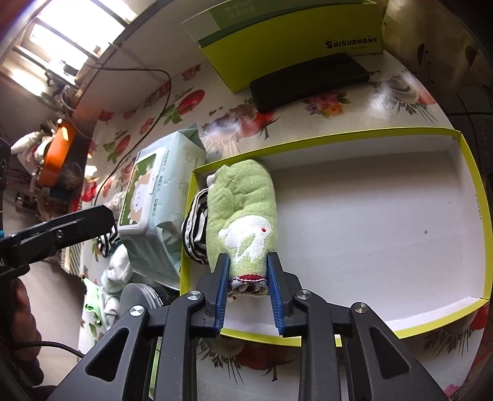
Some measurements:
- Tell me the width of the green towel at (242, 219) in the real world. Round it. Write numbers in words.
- five centimetres
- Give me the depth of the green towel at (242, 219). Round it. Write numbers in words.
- fourteen centimetres
